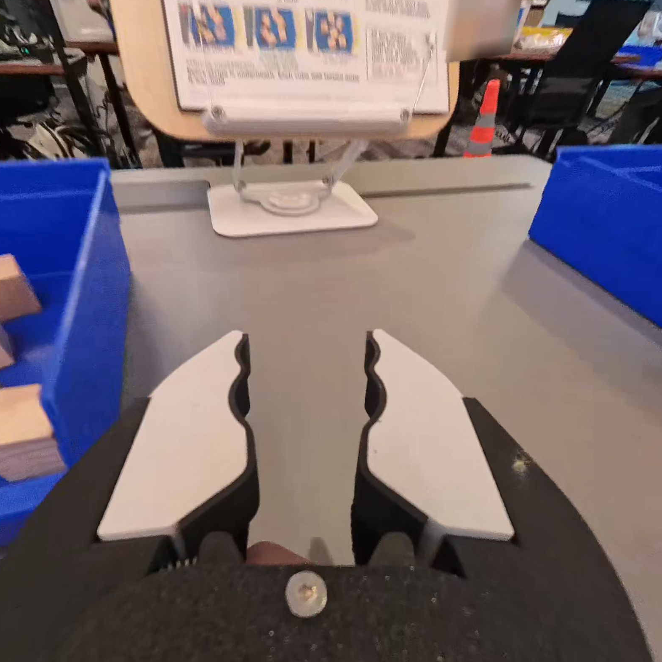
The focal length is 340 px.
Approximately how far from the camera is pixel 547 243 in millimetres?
462

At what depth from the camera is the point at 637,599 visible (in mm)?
172

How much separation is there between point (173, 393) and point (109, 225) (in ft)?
0.81

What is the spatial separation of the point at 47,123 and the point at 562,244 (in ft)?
7.58

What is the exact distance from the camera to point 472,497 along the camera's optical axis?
0.215 feet

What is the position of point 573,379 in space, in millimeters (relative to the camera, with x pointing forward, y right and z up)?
(290, 199, -42)

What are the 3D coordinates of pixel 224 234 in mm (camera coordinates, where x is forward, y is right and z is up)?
(425, -134, 117)

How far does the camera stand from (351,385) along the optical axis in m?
0.26

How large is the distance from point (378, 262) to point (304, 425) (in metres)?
0.24

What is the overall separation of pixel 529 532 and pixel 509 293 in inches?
14.41

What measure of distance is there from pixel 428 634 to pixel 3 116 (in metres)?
3.13

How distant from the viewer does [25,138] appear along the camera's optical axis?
239.5cm

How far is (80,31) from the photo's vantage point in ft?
6.29

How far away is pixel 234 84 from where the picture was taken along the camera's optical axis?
0.34 meters

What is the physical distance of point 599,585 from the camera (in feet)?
0.17

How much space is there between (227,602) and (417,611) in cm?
2.7

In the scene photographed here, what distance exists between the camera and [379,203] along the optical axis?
548mm

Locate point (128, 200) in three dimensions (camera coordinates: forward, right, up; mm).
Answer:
(489, -293, 185)
